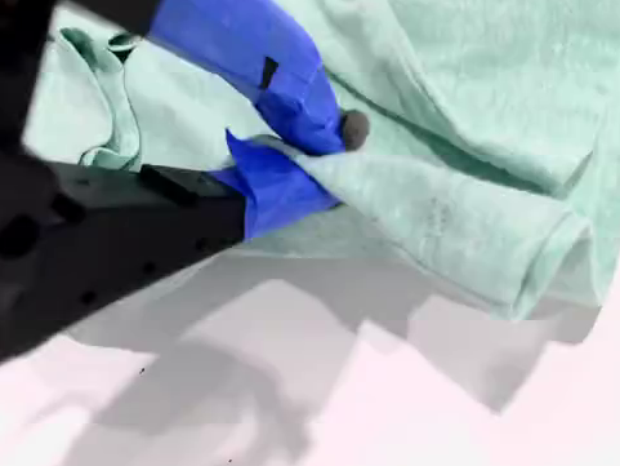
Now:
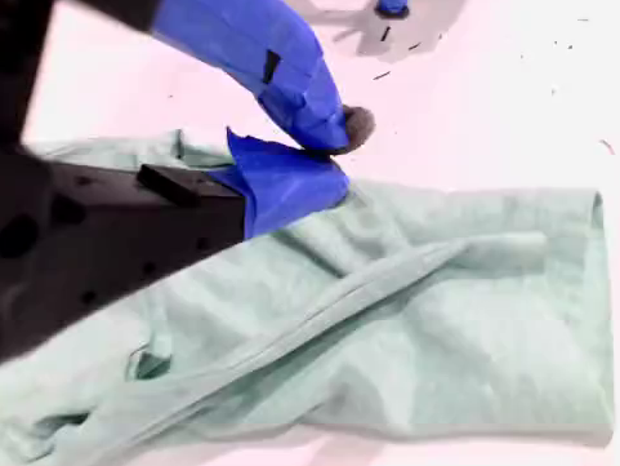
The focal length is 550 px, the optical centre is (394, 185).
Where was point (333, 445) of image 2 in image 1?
[301, 299]
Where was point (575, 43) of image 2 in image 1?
out of view
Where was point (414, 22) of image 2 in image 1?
out of view
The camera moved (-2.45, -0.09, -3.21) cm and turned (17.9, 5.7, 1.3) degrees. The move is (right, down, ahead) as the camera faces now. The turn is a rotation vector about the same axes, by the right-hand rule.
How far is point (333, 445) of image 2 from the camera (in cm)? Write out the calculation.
Same point in image 1: (301, 299)
Lens distortion: too large to triangulate
Depth: about 18.4 cm
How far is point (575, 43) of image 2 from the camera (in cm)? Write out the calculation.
Same point in image 1: out of view, so can't triangulate
Depth: about 27.7 cm
